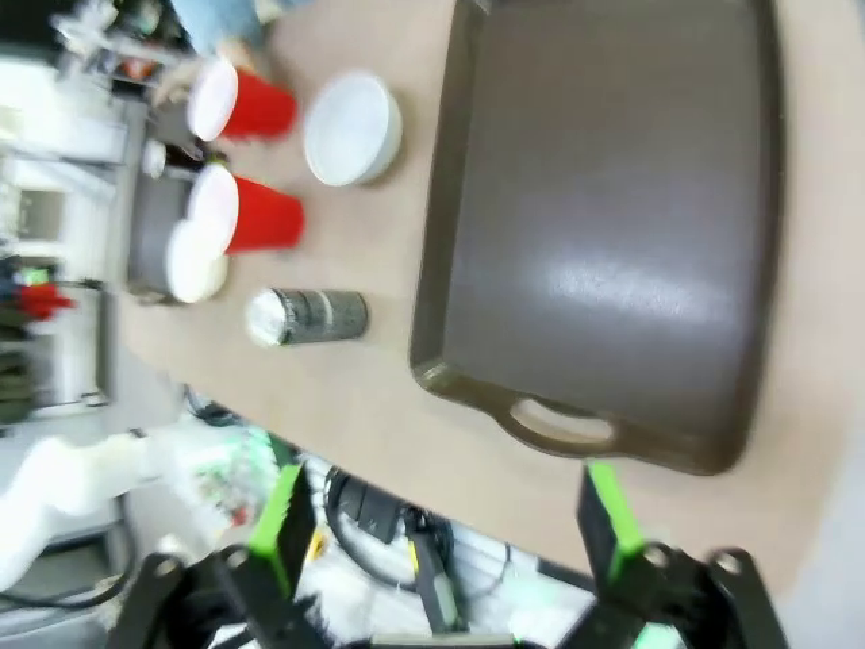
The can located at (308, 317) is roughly five centimetres across.
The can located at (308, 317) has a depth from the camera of forty-three centimetres.
